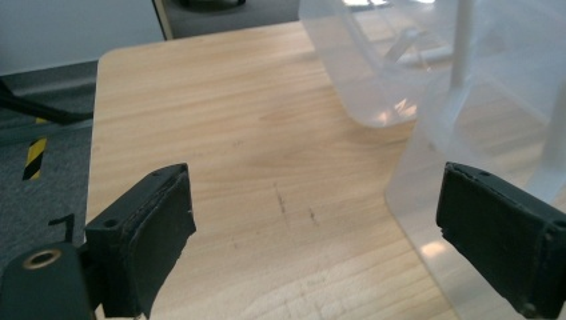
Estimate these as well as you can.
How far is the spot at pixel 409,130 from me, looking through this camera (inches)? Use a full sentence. From the viewpoint of this photo, the spot at pixel 409,130 is 11.5 in away.
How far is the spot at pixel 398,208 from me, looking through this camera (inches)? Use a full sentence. From the viewpoint of this photo, the spot at pixel 398,208 is 9.3 in away.
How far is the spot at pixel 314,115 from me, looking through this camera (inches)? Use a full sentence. From the viewpoint of this photo, the spot at pixel 314,115 is 11.9 in away.
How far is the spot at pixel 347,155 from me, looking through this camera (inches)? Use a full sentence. From the viewpoint of this photo, the spot at pixel 347,155 is 10.6 in away.
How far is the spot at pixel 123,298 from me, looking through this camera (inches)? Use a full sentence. From the viewpoint of this photo, the spot at pixel 123,298 is 2.4 in away.
